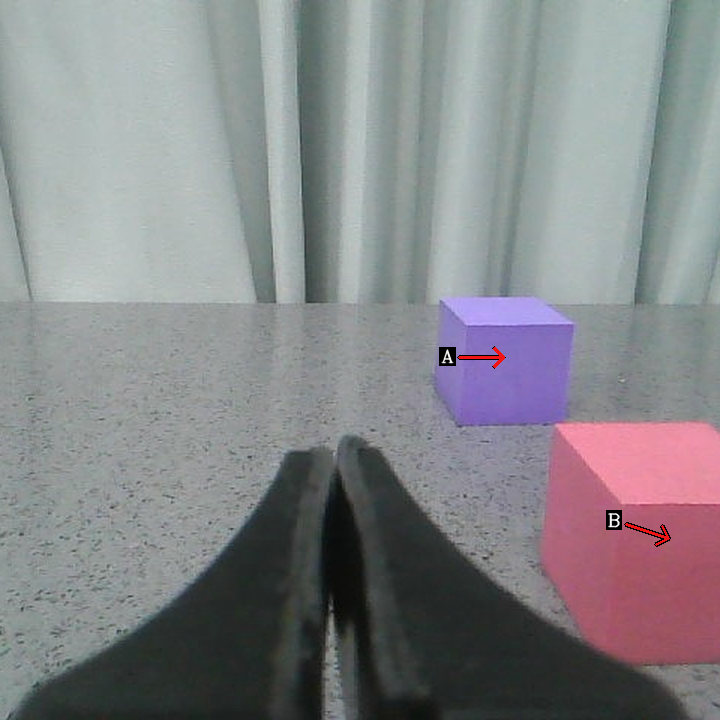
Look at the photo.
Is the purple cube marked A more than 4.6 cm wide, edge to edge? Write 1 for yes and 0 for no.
1
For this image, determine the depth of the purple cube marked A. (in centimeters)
40.6
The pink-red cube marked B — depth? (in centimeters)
22.6
